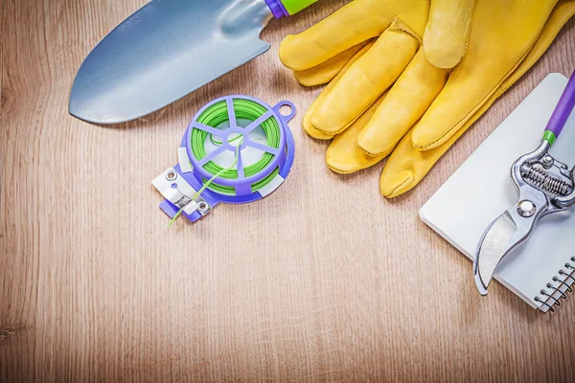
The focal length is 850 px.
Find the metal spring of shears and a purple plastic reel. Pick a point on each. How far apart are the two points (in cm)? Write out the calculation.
Metal spring of shears: at (545, 181), depth ≈ 59.5 cm
Purple plastic reel: at (221, 152), depth ≈ 64.0 cm
Difference across the image ≈ 23.0 cm
Depth difference = 64.0 − 59.5 = 4.5 cm
Straight-line distance = √(difference across the image² + depth difference²) = √(23.0² + 4.5²) = 23.4 cm
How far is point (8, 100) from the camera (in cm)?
65.8
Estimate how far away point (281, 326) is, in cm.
62.8
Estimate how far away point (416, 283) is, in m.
0.632
